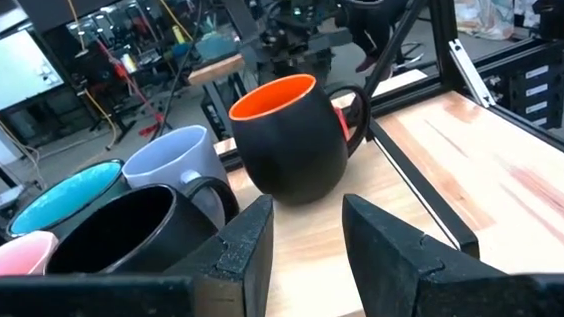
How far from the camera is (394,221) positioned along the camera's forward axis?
0.084m

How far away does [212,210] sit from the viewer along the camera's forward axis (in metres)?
0.272

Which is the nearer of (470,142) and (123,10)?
(470,142)

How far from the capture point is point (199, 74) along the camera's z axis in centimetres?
210.6

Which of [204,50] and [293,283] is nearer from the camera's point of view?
[293,283]

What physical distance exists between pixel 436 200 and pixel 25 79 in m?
5.828

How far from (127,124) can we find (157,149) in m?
4.684

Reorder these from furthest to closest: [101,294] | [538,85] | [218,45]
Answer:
[218,45] → [538,85] → [101,294]

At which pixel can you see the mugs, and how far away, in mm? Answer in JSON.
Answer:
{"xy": [295, 141], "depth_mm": 292}

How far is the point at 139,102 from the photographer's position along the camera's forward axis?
449.1cm

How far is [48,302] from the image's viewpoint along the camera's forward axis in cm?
3.5

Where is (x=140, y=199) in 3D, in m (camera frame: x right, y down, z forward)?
(-0.104, 0.030, 0.236)

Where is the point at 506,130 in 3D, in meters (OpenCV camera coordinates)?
(0.382, -0.048, 0.550)

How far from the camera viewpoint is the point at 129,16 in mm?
4191

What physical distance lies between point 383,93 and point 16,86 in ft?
18.341

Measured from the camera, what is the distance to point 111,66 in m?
4.000

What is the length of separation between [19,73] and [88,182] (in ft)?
18.247

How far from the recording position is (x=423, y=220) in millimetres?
259
